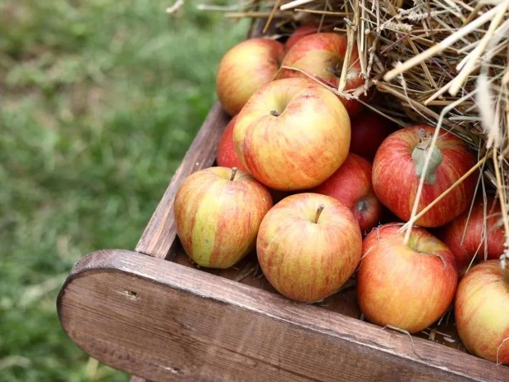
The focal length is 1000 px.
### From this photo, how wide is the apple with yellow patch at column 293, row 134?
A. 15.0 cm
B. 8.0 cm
B.

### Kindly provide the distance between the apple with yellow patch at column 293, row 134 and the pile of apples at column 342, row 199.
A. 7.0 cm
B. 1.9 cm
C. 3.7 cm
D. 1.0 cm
A.

